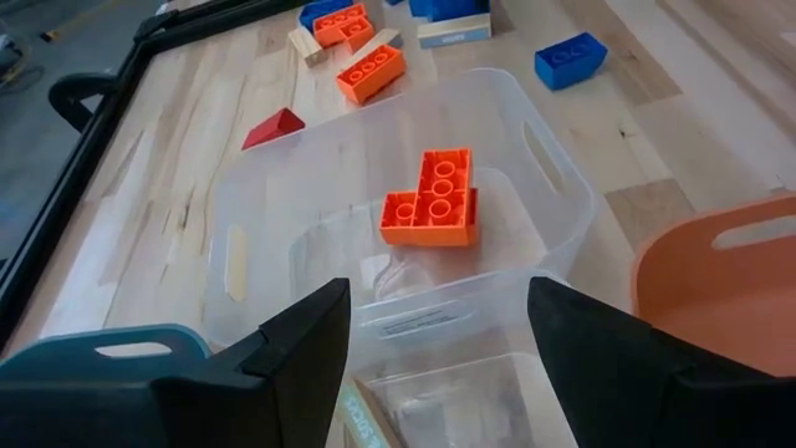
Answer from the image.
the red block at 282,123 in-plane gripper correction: left 12.4 cm, up 1.8 cm
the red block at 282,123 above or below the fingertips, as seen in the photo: above
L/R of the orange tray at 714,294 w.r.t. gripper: right
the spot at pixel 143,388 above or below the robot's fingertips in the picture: below
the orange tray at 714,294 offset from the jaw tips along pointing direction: 8.4 cm
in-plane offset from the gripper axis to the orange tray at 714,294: right 14.9 cm, down 4.6 cm
